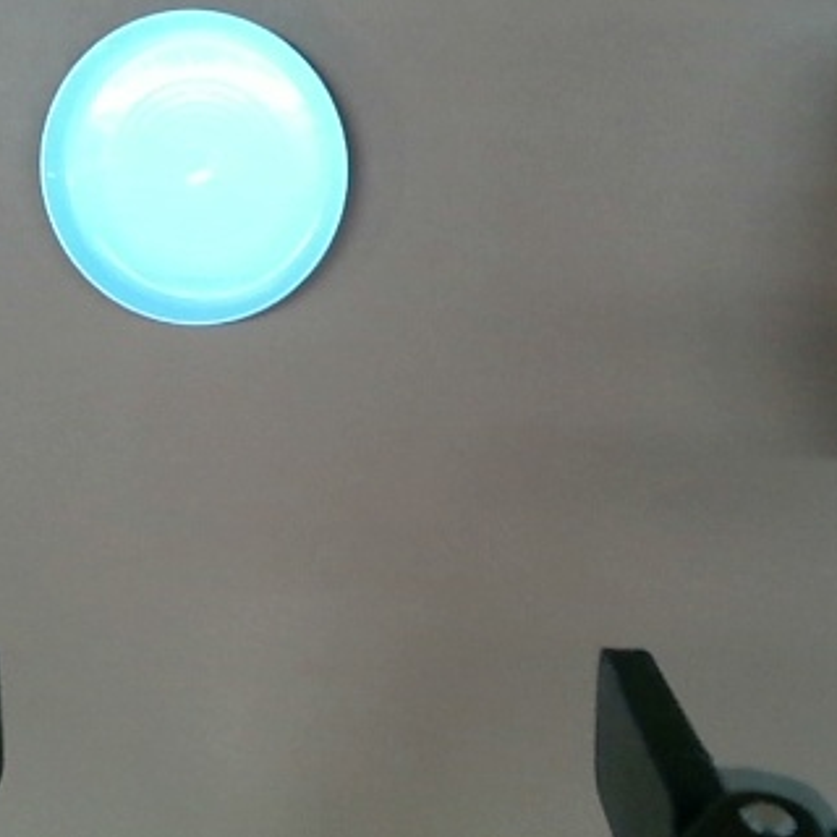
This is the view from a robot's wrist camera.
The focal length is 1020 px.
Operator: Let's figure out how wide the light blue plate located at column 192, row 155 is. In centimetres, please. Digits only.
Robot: 18.3
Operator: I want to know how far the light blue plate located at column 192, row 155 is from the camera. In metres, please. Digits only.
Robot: 0.612
